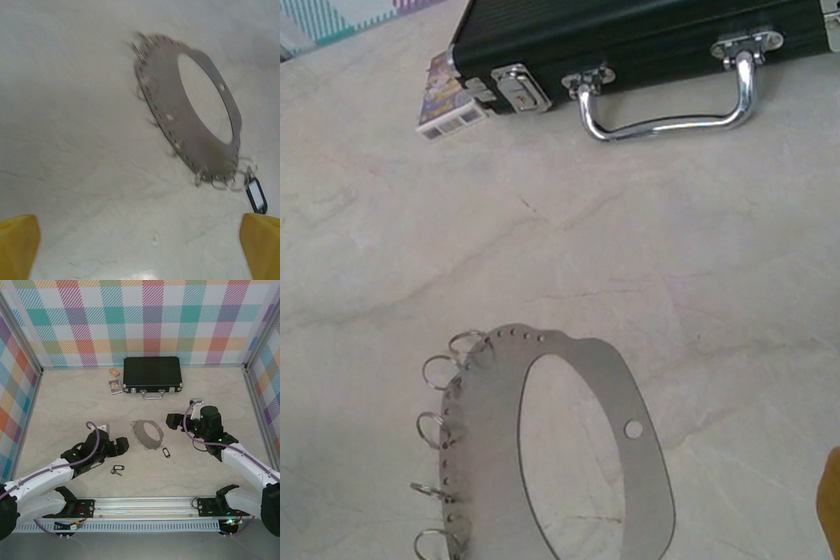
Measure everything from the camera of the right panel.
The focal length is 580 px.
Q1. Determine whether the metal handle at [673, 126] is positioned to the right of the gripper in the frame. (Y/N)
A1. Y

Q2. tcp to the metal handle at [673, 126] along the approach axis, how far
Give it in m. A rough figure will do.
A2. 0.26 m

